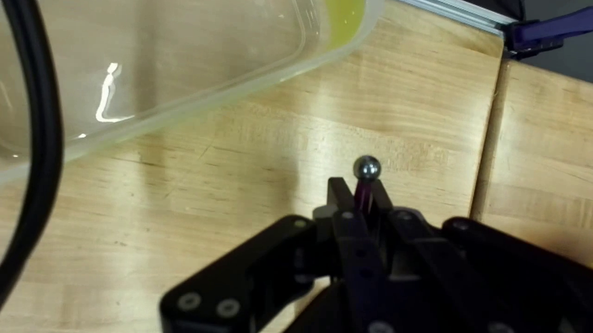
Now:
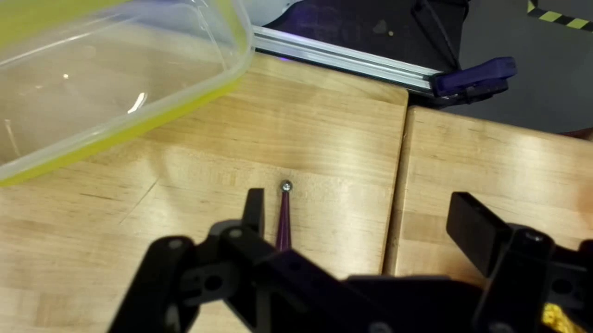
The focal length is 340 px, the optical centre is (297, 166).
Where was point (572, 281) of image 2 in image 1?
on the gripper
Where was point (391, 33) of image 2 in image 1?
out of view
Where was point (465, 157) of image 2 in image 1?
[556, 122]
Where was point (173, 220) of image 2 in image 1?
[231, 193]
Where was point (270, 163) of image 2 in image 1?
[349, 123]
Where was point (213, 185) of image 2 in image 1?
[281, 148]
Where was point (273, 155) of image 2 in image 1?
[352, 112]
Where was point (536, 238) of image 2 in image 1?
on the gripper
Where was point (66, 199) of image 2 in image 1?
[92, 164]
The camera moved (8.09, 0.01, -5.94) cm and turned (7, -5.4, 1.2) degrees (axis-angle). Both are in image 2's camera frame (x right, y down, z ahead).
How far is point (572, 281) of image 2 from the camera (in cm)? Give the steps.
Same point in image 1: it moves with the camera, so can't triangulate
Depth by eye ≈ 11.2 cm
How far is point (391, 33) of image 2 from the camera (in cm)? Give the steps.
Same point in image 1: out of view, so can't triangulate
Depth by eye ≈ 41.3 cm
